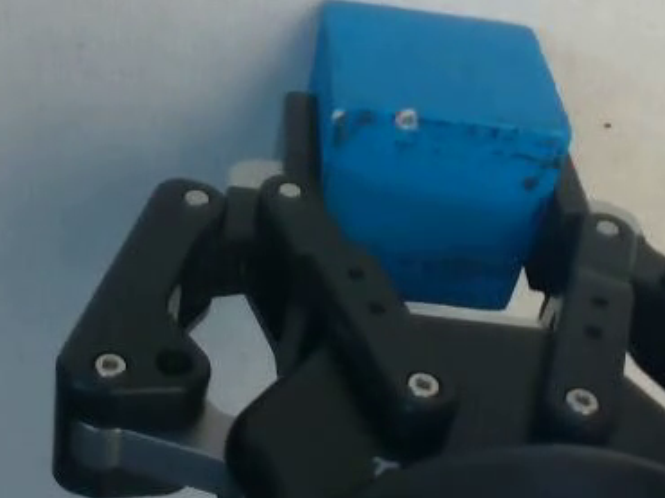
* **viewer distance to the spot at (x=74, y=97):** 11 inches
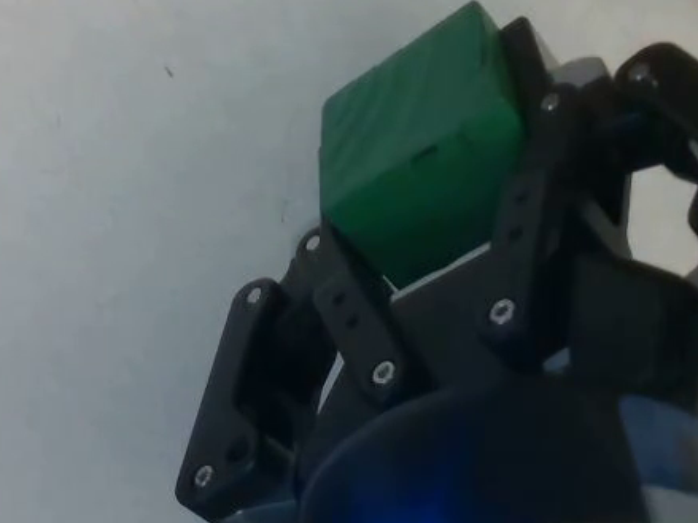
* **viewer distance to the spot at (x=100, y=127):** 17 inches
